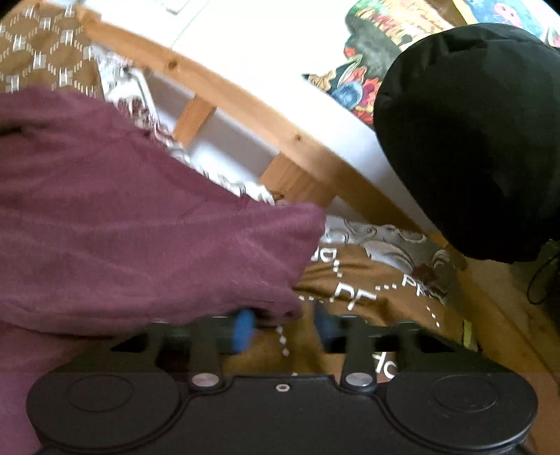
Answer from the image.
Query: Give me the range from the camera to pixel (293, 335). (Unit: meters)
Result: approximately 0.18 m
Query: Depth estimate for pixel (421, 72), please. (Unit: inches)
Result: approximately 7 in
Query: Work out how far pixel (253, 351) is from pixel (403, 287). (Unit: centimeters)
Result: approximately 14 cm
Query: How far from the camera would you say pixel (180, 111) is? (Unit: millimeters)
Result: approximately 422 mm
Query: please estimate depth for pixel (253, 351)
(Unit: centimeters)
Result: approximately 16 cm
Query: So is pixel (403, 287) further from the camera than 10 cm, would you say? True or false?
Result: true
